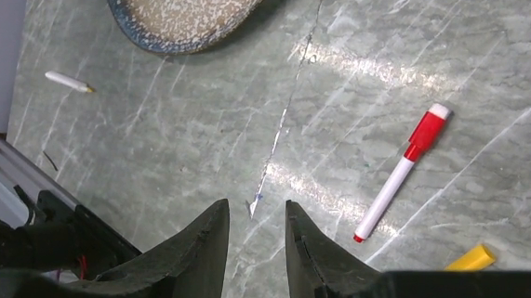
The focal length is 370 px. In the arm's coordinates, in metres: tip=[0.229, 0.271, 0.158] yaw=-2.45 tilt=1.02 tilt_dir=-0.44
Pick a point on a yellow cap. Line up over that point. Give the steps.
Yellow cap: pixel (469, 260)
Spot straight below the gripper: (376, 189)
Offset right in the picture ≈ 0.061 m
Offset up in the picture ≈ -0.043 m
Picture right, in the arm's axes = (cos(yaw), sin(yaw)) = (cos(-2.45), sin(-2.45)) = (-0.770, -0.638)
Picture up, in the arm's axes = (-sin(yaw), cos(yaw)) = (0.638, -0.770)
Move = offset right × picture right + offset up × picture up = 0.061 × (-0.770, -0.638) + (-0.043) × (0.638, -0.770) = (-0.074, -0.006) m
New position = tip + move = (0.229, 0.271) + (-0.074, -0.006) = (0.155, 0.265) m
Length of the move = √((-0.074)² + (-0.006)²) = 0.074 m
Lined up before moving (within 0.02 m)? 0.074 ≥ 0.02, so no
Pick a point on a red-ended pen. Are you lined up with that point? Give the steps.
Red-ended pen: pixel (399, 174)
Spot straight below the gripper: (376, 189)
Offset right in the picture ≈ 0.019 m
Offset up in the picture ≈ 0.012 m
Picture right, in the arm's axes = (cos(yaw), sin(yaw)) = (cos(-2.45), sin(-2.45)) = (-0.770, -0.638)
Picture up, in the arm's axes = (-sin(yaw), cos(yaw)) = (0.638, -0.770)
Move = offset right × picture right + offset up × picture up = 0.019 × (-0.770, -0.638) + 0.012 × (0.638, -0.770) = (-0.007, -0.021) m
New position = tip + move = (0.229, 0.271) + (-0.007, -0.021) = (0.222, 0.250) m
Length of the move = √((-0.007)² + (-0.021)²) = 0.022 m
Lined up (within 0.02 m)? 0.022 ≥ 0.02, so no
